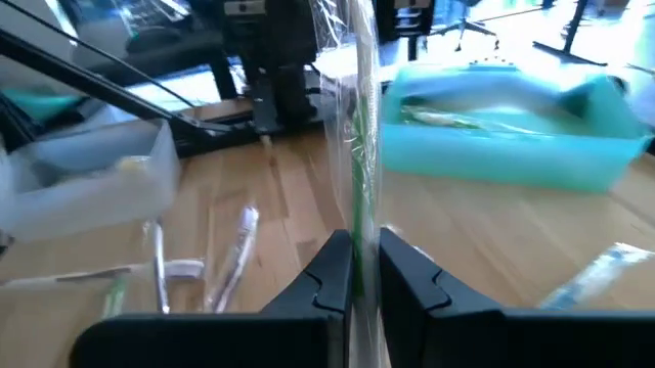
What's the distance to the point at (133,52) from the camera position?
(A) 148.9 centimeters
(B) 71.2 centimeters
(B)
What's the distance to the point at (488,47) from the camera position?
(A) 140.7 centimeters
(B) 292.9 centimeters
(C) 97.5 centimeters
(D) 203.0 centimeters
(B)
What's the distance to the point at (232,104) from the camera position?
(A) 59.1 centimeters
(B) 40.4 centimeters
(A)
